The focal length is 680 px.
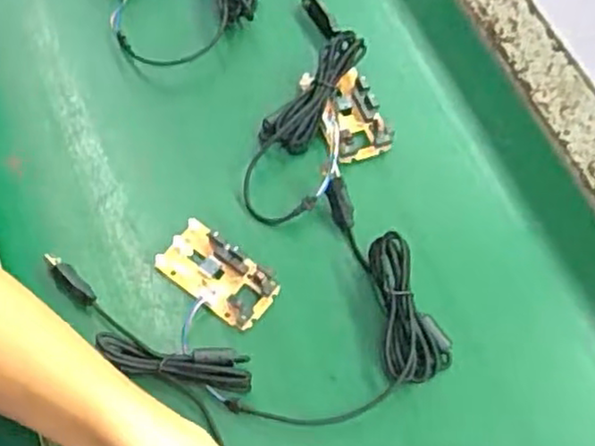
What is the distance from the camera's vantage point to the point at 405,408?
0.441 meters

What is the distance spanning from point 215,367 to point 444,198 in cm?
21.4

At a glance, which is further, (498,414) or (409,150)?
(409,150)

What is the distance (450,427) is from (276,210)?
0.618 ft

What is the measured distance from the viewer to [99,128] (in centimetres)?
51.5

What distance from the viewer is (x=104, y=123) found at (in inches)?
20.45

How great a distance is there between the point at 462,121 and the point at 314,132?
11.2 centimetres

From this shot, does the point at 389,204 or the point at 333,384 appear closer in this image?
the point at 333,384

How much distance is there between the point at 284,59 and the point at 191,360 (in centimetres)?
26.1

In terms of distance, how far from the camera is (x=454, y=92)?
562mm

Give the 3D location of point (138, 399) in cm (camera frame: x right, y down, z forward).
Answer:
(-8.5, 9.4, 34.3)

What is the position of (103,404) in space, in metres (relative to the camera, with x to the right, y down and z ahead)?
(-0.099, 0.093, 0.326)

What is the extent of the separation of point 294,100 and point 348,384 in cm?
21.9

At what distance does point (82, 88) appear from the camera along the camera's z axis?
1.742 ft

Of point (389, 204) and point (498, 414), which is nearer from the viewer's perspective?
point (498, 414)

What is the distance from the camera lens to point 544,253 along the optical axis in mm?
500

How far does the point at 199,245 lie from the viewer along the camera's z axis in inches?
18.54

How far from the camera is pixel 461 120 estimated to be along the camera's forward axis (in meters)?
0.550

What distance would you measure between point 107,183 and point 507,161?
0.958 feet

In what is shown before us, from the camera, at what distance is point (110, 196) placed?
487mm

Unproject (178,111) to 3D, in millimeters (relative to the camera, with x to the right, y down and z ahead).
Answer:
(-96, -85, 538)
